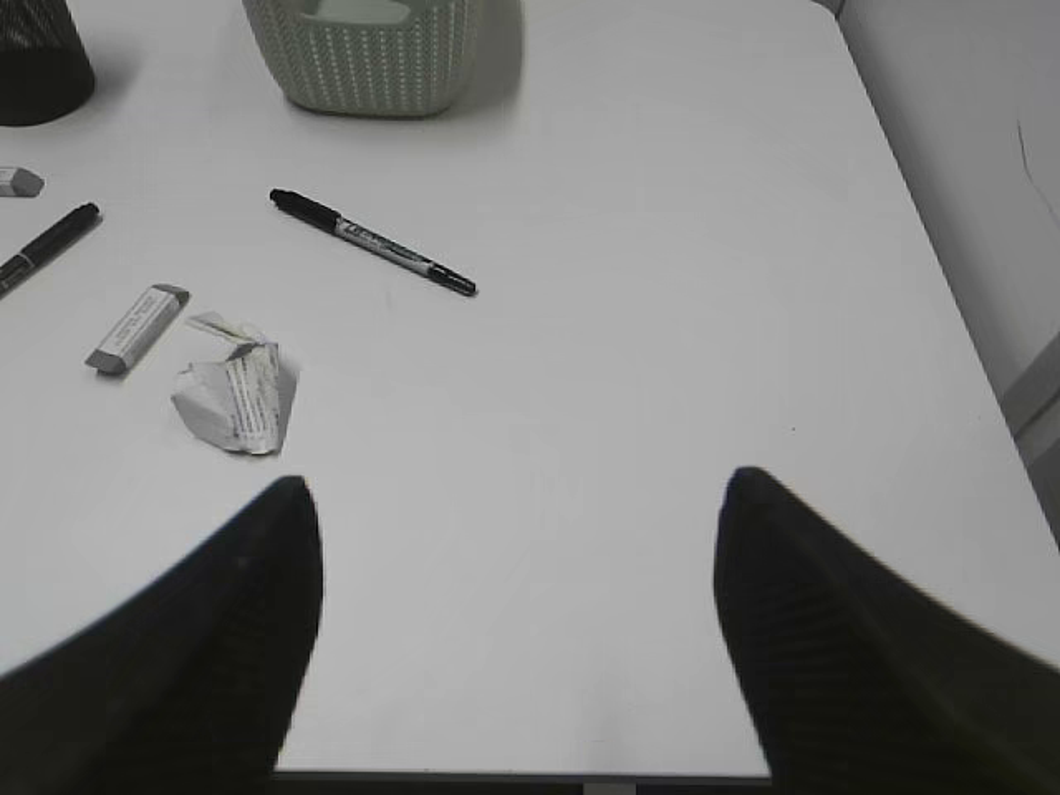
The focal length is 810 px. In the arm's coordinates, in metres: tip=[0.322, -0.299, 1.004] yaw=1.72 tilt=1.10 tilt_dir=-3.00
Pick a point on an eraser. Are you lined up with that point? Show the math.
Eraser: pixel (134, 325)
Going straight down, the gripper lands: below the image
Offset right in the image ≈ -0.186 m
Offset up in the image ≈ 0.218 m
Image right, in the arm's axes = (cos(yaw), sin(yaw)) = (cos(1.72), sin(1.72)) = (-0.149, 0.989)
Image up, in the arm's axes = (-sin(yaw), cos(yaw)) = (-0.989, -0.149)
Move = offset right × image right + offset up × image up = -0.186 × (-0.149, 0.989) + 0.218 × (-0.989, -0.149) = (-0.188, -0.216) m
Goal = tip + move = (0.322, -0.299) + (-0.188, -0.216) = (0.134, -0.515) m
Length of the move = √((-0.188)² + (-0.216)²) = 0.286 m
Lined up (within 0.02 m)? 0.286 ≥ 0.02, so no
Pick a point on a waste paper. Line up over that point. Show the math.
Waste paper: pixel (239, 399)
Going straight down, the gripper lands: below the image
Offset right in the image ≈ -0.124 m
Offset up in the image ≈ 0.170 m
Image right, in the arm's axes = (cos(yaw), sin(yaw)) = (cos(1.72), sin(1.72)) = (-0.149, 0.989)
Image up, in the arm's axes = (-sin(yaw), cos(yaw)) = (-0.989, -0.149)
Move = offset right × image right + offset up × image up = -0.124 × (-0.149, 0.989) + 0.170 × (-0.989, -0.149) = (-0.150, -0.148) m
Goal = tip + move = (0.322, -0.299) + (-0.150, -0.148) = (0.172, -0.447) m
Length of the move = √((-0.150)² + (-0.148)²) = 0.211 m
Lined up already (within 0.02 m)? 0.211 ≥ 0.02, so no
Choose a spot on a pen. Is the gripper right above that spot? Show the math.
Pen: pixel (373, 242)
Going straight down, the gripper lands: below the image
Offset right in the image ≈ -0.075 m
Offset up in the image ≈ 0.286 m
Image right, in the arm's axes = (cos(yaw), sin(yaw)) = (cos(1.72), sin(1.72)) = (-0.149, 0.989)
Image up, in the arm's axes = (-sin(yaw), cos(yaw)) = (-0.989, -0.149)
Move = offset right × image right + offset up × image up = -0.075 × (-0.149, 0.989) + 0.286 × (-0.989, -0.149) = (-0.272, -0.117) m
Goal = tip + move = (0.322, -0.299) + (-0.272, -0.117) = (0.050, -0.416) m
Length of the move = √((-0.272)² + (-0.117)²) = 0.296 m
Lined up (within 0.02 m)? 0.296 ≥ 0.02, so no
